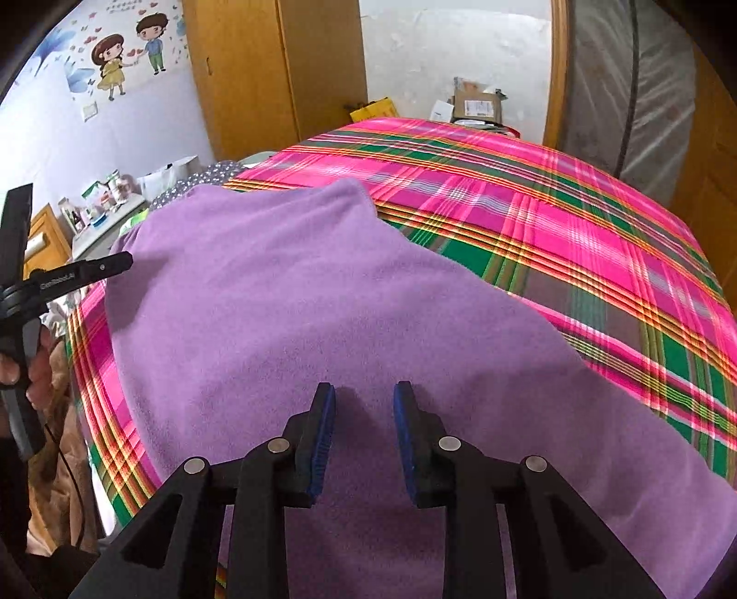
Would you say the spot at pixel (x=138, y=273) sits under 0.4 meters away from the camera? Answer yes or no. Yes.
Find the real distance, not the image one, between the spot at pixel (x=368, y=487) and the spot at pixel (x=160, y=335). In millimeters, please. 168 millimeters.
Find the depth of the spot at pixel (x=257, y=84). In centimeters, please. 84 centimeters.
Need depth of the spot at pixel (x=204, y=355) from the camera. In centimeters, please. 15 centimeters.
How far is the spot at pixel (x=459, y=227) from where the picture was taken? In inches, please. 9 inches.
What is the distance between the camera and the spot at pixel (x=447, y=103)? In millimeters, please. 940 millimeters.
